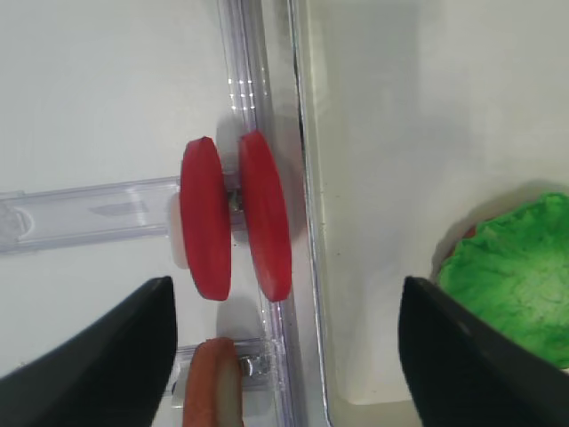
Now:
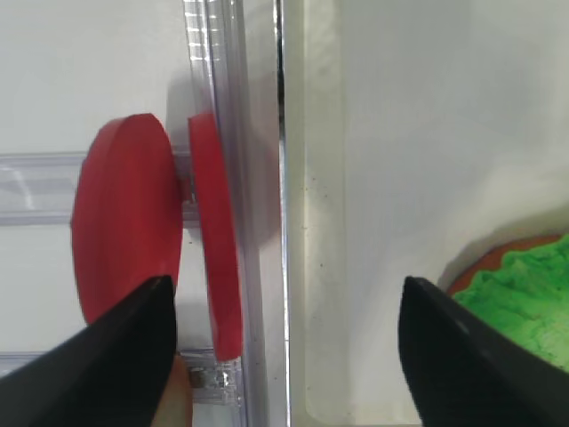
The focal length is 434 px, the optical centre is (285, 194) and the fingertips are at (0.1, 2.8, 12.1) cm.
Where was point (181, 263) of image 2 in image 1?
[232, 262]
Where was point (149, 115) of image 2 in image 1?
[211, 139]
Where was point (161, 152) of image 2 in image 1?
[217, 171]
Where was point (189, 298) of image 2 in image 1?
[236, 293]
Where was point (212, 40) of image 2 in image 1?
[248, 91]
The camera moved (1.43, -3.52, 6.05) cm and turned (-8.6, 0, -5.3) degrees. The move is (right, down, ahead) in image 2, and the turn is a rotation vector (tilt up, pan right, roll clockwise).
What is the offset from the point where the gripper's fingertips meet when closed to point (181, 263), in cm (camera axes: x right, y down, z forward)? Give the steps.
In image 1: (232, 262)
Lens distortion: small
Without the rotation = (232, 262) rotated by (8.6, 0, 5.3) degrees = (230, 191)
Shift in y = 191 - 263 = -72 px
Pixels from centre = 191 - 194 = -3 px
Depth = (focal length · move down - pixels from centre · move ahead) / shift = (434 · (-3.52) - (-3) · 6.05) / (-72) = (-1527.68 - (-18.15)) / (-72) = -1509.53 / (-72) = 21.0 cm
Right of the camera = (x - centre x) · depth / focal length = (181 - 285) · 21.0 / 434 = -5.0 cm
Down from the camera = (y - centre y) · depth / focal length = (263 - 194) · 21.0 / 434 = 3.3 cm
From the fingertips = (right, down, depth) - fingertips = (-5.0, 3.3, 21.0) - (0.1, 2.8, 12.1) = (-5.1, 0.5, 8.9) cm
Between the fingers? no
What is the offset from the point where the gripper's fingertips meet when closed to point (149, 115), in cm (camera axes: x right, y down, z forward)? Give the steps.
In image 1: (211, 139)
Lens distortion: small
Without the rotation = (211, 139) rotated by (8.6, 0, 5.3) degrees = (217, 64)
Shift in x = 217 - 149 = 68 px
Pixels from centre = 217 - 285 = -68 px
Depth = (focal length · move right - pixels from centre · move ahead) / shift = (434 · 1.43 - (-68) · 6.05) / 68 = (620.62 - (-411.4)) / 68 = 1032.02 / 68 = 15.2 cm
Right of the camera = (x - centre x) · depth / focal length = (149 - 285) · 15.2 / 434 = -4.8 cm
Down from the camera = (y - centre y) · depth / focal length = (115 - 194) · 15.2 / 434 = -2.8 cm
From the fingertips = (right, down, depth) - fingertips = (-4.8, -2.8, 15.2) - (0.1, 2.8, 12.1) = (-4.9, -5.6, 3.1) cm
Between the fingers? no
